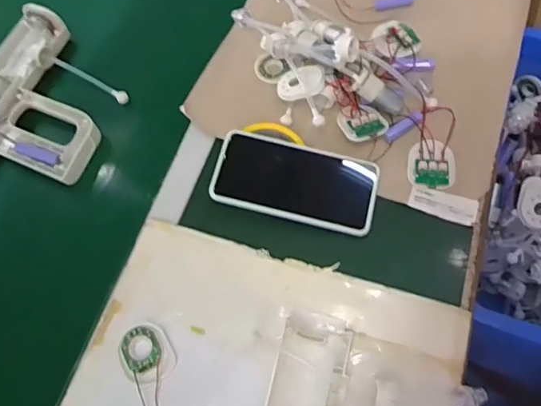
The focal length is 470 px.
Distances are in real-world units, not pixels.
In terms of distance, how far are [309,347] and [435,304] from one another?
128 millimetres

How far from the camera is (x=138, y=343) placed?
47.4 centimetres

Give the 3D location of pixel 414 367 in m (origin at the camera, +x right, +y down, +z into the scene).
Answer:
(0.132, 0.150, 0.431)

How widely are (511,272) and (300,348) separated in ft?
1.132

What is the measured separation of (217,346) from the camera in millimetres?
472

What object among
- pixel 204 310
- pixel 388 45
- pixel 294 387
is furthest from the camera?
pixel 388 45

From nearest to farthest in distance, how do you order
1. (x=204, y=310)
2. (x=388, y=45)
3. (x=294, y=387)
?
(x=294, y=387)
(x=204, y=310)
(x=388, y=45)

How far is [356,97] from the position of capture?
526mm

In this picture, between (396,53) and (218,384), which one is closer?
(218,384)

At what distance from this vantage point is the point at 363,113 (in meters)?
0.519

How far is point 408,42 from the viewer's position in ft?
1.761

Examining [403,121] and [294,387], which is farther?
[403,121]

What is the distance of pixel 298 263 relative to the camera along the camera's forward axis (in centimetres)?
48.6

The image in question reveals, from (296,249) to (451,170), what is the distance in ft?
0.614

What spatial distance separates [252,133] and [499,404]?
478 millimetres

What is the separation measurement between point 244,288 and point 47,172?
265mm

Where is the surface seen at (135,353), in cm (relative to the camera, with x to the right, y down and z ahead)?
(-13.0, 14.5, 47.1)

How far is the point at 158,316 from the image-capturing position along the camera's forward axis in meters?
0.477

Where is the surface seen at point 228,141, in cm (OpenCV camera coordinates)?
(-4.5, -6.6, 50.6)

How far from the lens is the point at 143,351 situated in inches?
18.70

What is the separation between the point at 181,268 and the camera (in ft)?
1.607

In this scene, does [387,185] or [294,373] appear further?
[387,185]

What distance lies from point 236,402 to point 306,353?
81 mm
